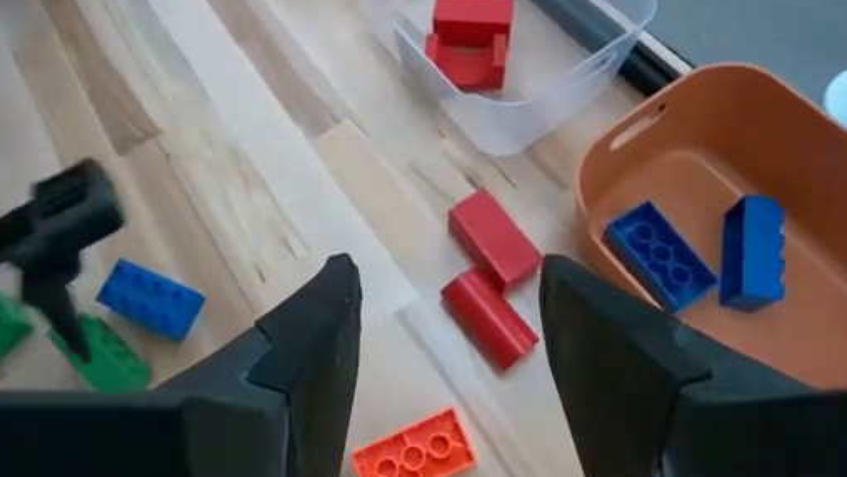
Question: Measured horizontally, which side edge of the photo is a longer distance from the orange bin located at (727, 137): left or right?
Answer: Left

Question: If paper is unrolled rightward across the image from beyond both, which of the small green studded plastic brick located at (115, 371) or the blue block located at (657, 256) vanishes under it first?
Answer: The small green studded plastic brick

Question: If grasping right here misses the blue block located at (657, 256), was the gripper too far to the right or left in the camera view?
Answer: Left

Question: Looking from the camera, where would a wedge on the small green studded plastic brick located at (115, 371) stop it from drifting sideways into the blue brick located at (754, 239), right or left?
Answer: Right

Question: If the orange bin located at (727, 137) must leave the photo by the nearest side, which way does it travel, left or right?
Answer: Right

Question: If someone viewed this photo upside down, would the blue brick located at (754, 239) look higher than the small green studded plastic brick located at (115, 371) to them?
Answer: No

